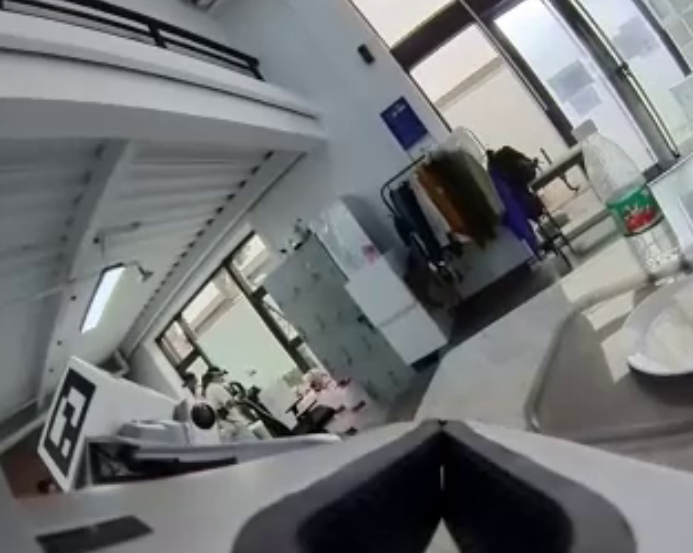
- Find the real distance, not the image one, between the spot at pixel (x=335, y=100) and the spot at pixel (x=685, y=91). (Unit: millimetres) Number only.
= 3308
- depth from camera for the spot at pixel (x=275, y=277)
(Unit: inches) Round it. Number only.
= 138
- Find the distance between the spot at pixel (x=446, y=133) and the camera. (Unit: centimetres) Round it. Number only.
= 287
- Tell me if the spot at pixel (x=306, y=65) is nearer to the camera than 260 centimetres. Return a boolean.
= False
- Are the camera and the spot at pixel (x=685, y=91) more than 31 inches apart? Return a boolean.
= True
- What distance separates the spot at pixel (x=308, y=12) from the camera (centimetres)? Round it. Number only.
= 312
